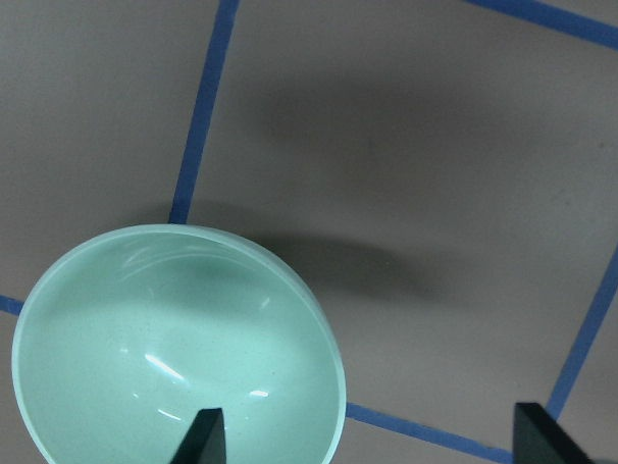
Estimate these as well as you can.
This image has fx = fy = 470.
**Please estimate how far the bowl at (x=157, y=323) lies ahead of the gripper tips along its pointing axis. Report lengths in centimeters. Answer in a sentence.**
Along where the gripper points, the separation between its tips and the bowl at (x=157, y=323) is 9.9 cm.

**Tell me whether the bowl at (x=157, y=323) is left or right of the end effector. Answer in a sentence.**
The bowl at (x=157, y=323) is positioned to the gripper's left.

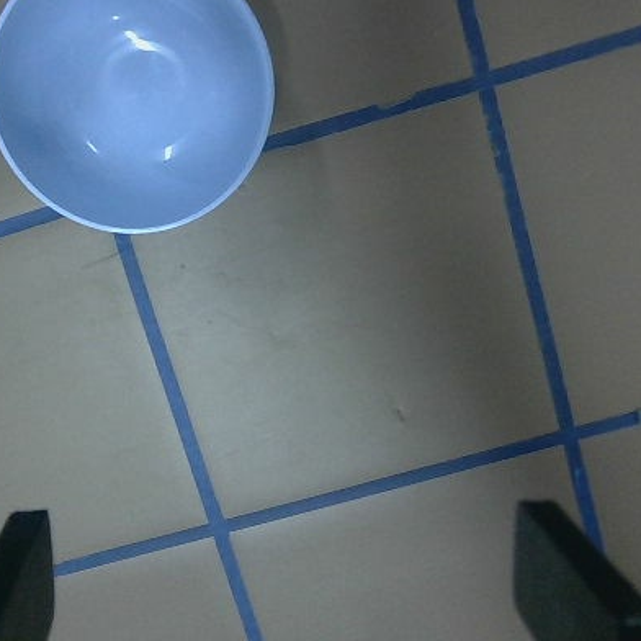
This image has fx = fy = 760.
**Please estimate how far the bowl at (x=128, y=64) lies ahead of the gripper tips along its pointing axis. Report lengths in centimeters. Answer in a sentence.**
Along where the gripper points, the separation between its tips and the bowl at (x=128, y=64) is 30.7 cm.

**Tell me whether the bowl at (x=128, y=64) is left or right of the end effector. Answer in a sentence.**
The bowl at (x=128, y=64) is positioned to the gripper's left.

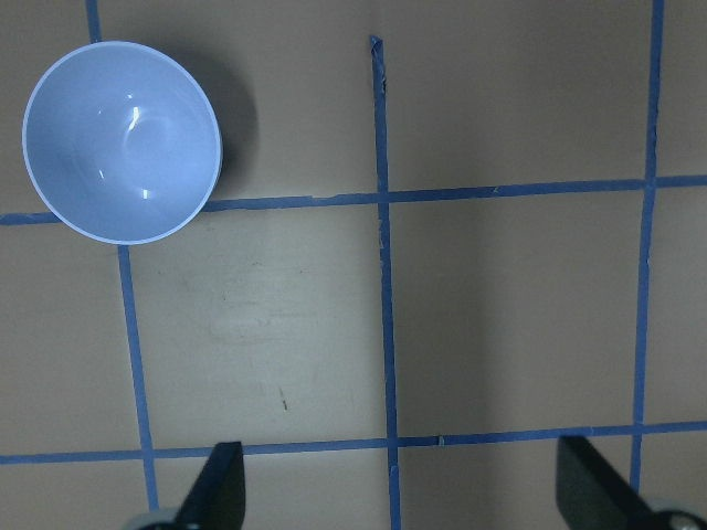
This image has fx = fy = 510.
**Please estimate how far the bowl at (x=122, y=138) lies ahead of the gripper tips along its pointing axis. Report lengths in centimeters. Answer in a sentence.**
Along where the gripper points, the separation between its tips and the bowl at (x=122, y=138) is 29.8 cm.

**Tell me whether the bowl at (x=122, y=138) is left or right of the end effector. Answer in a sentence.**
The bowl at (x=122, y=138) is positioned to the gripper's left.

